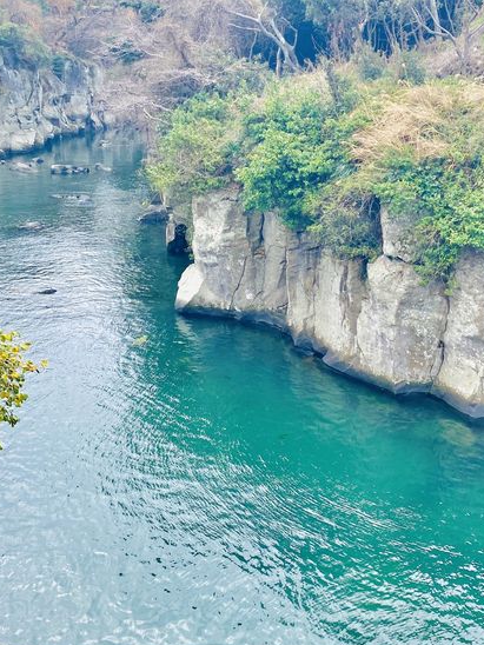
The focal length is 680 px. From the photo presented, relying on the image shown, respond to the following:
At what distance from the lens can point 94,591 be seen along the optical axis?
18188 mm

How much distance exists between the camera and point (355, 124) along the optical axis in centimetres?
2843

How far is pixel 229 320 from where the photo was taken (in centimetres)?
3352

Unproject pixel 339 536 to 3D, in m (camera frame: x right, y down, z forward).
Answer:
(2.86, 6.21, 20.13)

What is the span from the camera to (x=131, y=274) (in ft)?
127

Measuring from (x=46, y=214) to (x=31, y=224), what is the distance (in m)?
2.72

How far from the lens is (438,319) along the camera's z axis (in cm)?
2606

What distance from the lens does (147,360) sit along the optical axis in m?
29.6

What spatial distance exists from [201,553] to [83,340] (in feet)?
46.6

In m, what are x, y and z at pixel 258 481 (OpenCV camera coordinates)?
(0.55, 5.14, 22.31)

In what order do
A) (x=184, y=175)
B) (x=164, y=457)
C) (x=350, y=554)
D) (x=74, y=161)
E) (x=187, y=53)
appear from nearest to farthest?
(x=350, y=554), (x=164, y=457), (x=184, y=175), (x=187, y=53), (x=74, y=161)

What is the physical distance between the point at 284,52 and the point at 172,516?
37440 mm

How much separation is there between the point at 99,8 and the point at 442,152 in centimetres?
6525

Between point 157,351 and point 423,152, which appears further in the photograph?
point 157,351

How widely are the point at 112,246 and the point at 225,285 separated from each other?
12.7 metres

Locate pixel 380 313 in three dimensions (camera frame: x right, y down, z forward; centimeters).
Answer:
(553, -36, 2675)

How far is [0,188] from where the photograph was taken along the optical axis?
56873mm

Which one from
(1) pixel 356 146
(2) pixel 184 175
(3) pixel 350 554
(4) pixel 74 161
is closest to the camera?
(3) pixel 350 554

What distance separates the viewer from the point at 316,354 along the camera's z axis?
1190 inches

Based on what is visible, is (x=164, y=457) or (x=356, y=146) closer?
(x=164, y=457)

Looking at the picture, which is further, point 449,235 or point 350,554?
point 449,235

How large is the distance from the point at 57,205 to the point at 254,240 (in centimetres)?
2497

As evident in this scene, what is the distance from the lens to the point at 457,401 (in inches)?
1019
